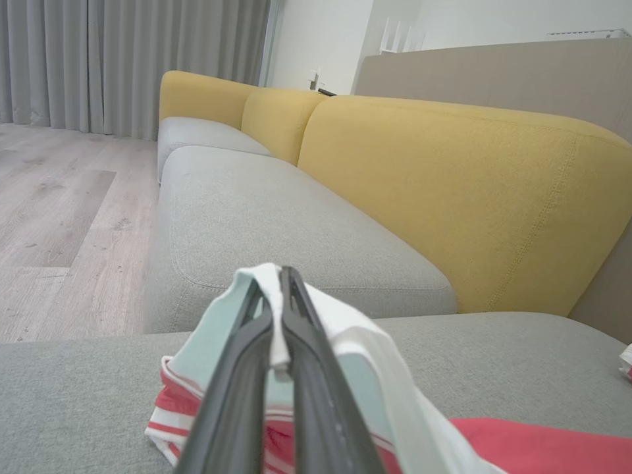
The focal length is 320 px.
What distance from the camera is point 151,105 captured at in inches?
114.34

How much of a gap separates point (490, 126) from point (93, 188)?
170.4 cm

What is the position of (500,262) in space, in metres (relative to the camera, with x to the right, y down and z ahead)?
(0.353, 0.050, 0.660)

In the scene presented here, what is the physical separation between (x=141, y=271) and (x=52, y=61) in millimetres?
2749

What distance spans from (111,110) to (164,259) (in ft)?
10.046

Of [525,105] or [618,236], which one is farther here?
[525,105]

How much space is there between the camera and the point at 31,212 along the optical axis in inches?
44.96

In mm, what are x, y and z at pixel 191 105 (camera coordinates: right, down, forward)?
(-942, -1003, 2364)

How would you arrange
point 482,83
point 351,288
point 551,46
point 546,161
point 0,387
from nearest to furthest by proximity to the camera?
point 0,387 → point 351,288 → point 546,161 → point 551,46 → point 482,83

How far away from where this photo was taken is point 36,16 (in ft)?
7.555

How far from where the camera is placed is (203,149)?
1.198 metres

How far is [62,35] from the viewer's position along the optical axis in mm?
2417

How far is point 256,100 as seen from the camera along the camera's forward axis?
2.167 m

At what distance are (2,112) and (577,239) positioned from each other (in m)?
3.794

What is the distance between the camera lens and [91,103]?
268.8 cm

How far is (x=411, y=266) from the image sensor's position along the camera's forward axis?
630 mm

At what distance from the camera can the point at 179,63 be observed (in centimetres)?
286.4

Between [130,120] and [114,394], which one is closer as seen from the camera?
[114,394]

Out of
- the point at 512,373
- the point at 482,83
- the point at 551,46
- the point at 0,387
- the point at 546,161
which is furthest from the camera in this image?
the point at 482,83

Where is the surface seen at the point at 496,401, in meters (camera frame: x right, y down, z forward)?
(0.156, 0.144, 0.288)

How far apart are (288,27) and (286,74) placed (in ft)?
1.281

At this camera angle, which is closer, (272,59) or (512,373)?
(512,373)

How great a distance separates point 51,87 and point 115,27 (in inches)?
30.09
